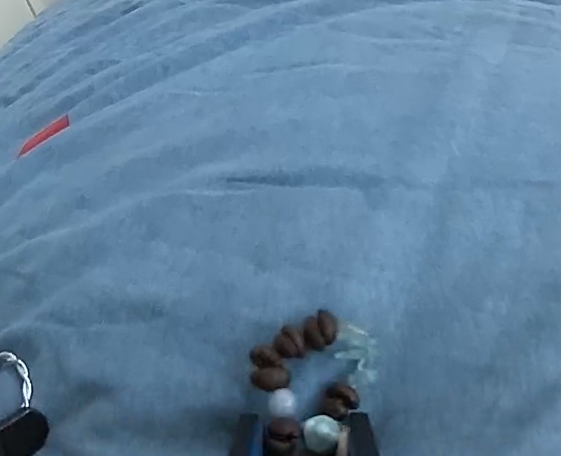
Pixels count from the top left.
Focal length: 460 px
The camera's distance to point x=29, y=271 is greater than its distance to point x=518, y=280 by 6.3 cm.
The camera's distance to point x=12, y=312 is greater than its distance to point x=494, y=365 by 6.4 cm.
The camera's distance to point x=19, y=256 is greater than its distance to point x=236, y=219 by 2.7 cm.
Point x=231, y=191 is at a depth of 18.6 cm.
